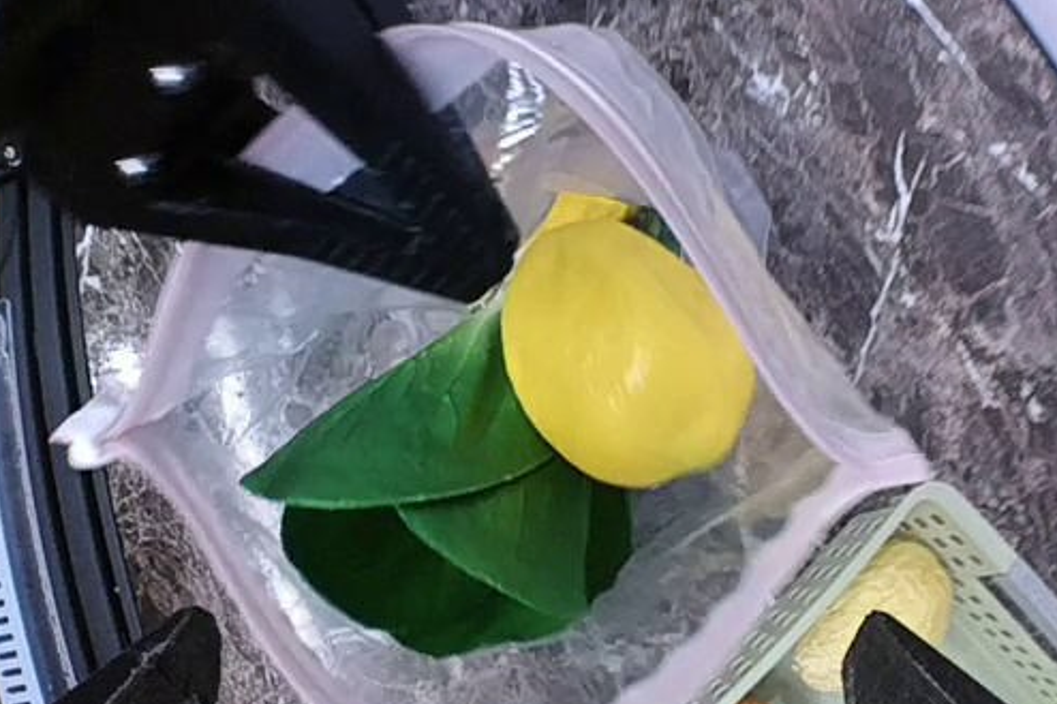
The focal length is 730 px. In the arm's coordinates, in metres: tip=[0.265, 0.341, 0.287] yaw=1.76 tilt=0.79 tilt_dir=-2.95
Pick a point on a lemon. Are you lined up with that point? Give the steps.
Lemon: at (625, 360)
Spot straight below the gripper: (541, 578)
Gap right in the image ≈ 0.022 m
Gap up in the image ≈ 0.063 m
Image right, in the arm's axes = (cos(yaw), sin(yaw)) = (cos(1.76), sin(1.76)) = (-0.188, 0.982)
Image up, in the arm's axes = (-sin(yaw), cos(yaw)) = (-0.982, -0.188)
Move = gap right × image right + gap up × image up = 0.022 × (-0.188, 0.982) + 0.063 × (-0.982, -0.188) = (-0.066, 0.010) m
New position = tip + move = (0.265, 0.341) + (-0.066, 0.010) = (0.199, 0.351) m
Distance to move = √((-0.066)² + 0.010²) = 0.067 m
Lined up (within 0.02 m)? 0.067 ≥ 0.02, so no
